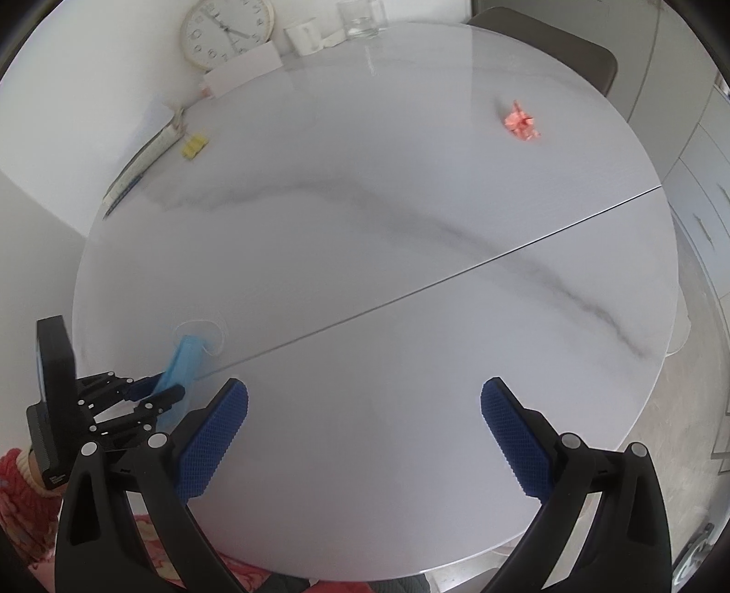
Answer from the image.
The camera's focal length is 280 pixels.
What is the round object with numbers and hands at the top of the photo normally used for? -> It is used for telling the time.
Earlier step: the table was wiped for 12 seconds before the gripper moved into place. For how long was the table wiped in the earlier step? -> 12 seconds.
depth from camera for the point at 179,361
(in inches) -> 9.4 inches
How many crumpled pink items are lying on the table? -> Just one.
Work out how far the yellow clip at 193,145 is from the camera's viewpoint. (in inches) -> 16.4 inches
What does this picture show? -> A wide-angle view of a pale, marble-patterned table with a few small items around its edge, a gripper's two blue-padded fingers in front, and another black gripper holding something light blue at the left.
